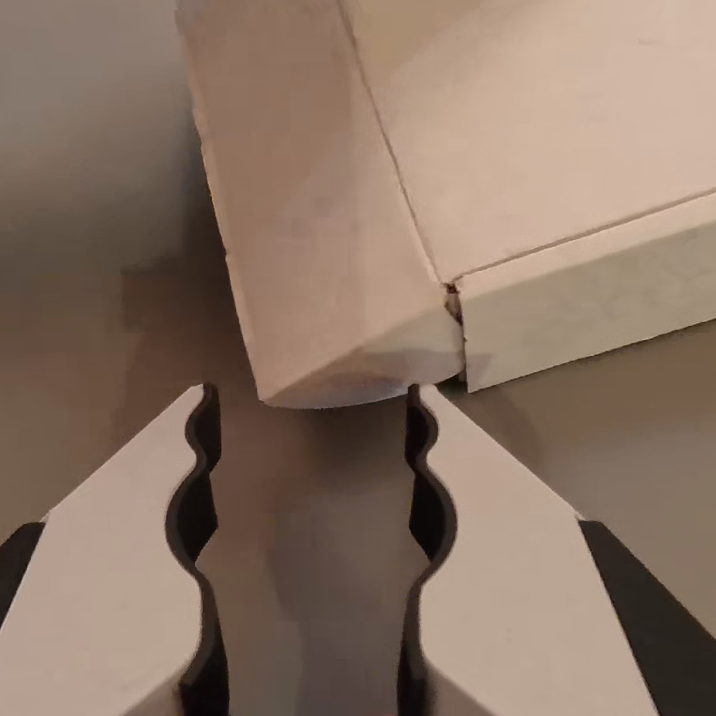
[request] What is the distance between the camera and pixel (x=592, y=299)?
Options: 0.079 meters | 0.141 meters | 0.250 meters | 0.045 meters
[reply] 0.141 meters
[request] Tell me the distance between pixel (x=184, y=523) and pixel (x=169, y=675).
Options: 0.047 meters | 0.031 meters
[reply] 0.031 meters
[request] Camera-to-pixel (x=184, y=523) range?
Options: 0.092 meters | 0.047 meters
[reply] 0.092 meters
